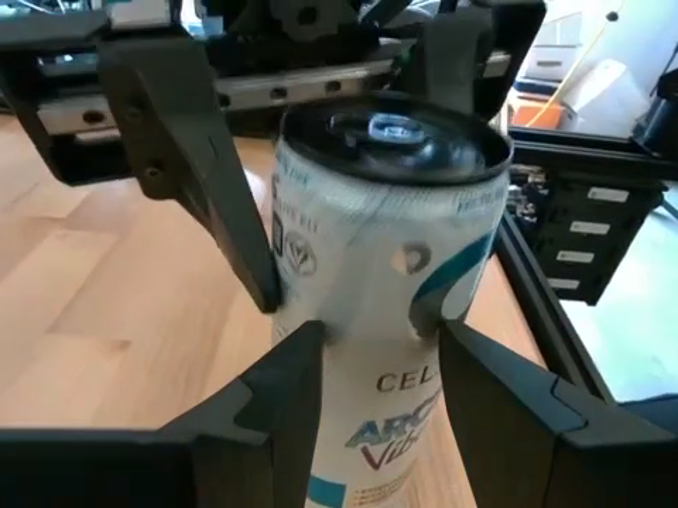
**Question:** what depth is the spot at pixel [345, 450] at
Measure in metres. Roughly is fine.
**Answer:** That's 0.13 m.

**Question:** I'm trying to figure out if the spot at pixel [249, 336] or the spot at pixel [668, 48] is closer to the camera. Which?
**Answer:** The spot at pixel [249, 336] sits closer.

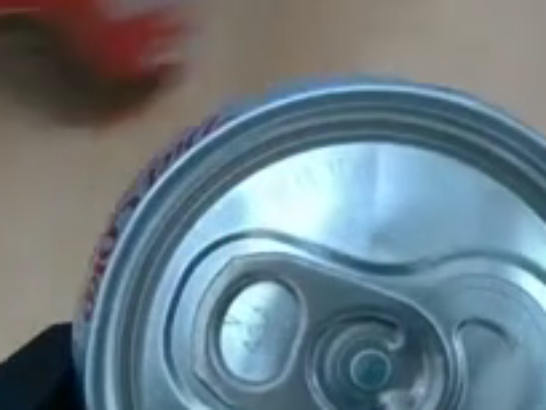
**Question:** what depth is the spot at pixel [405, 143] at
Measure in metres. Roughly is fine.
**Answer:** That's 0.09 m.

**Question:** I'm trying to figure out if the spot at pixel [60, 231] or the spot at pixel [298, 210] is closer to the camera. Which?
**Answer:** The spot at pixel [298, 210] sits closer.

